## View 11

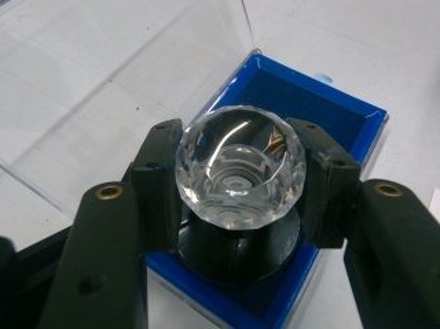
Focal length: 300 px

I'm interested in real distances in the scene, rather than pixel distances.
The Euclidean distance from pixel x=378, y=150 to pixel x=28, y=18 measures 25.8 cm.
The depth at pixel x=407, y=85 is 19.1 cm.
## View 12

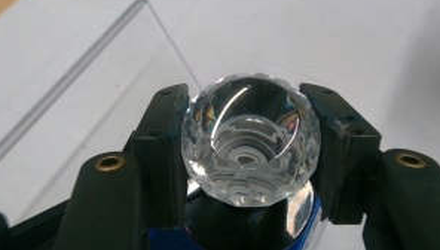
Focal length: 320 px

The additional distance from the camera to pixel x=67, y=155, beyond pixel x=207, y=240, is 11.6 cm.
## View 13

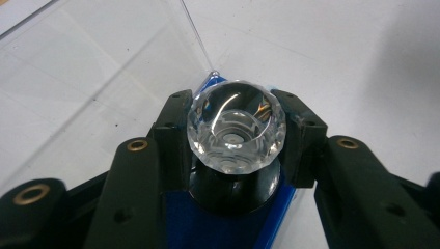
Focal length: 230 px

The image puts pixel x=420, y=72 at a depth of 18.3 cm.
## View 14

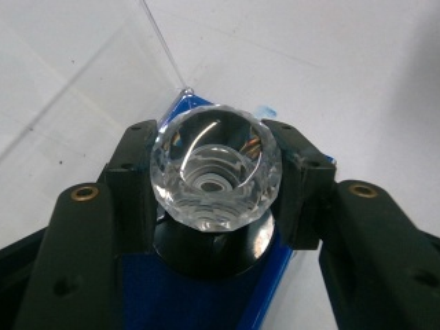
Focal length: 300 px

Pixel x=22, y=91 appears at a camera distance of 17.5 cm.
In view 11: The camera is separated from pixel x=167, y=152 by 8.4 cm.
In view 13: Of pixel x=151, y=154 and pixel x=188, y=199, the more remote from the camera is pixel x=188, y=199.
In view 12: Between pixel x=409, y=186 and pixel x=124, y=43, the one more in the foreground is pixel x=409, y=186.
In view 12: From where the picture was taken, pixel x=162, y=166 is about 7.9 cm away.
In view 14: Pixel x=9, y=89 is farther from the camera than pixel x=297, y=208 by 9.1 cm.
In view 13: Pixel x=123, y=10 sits 21.7 cm from the camera.
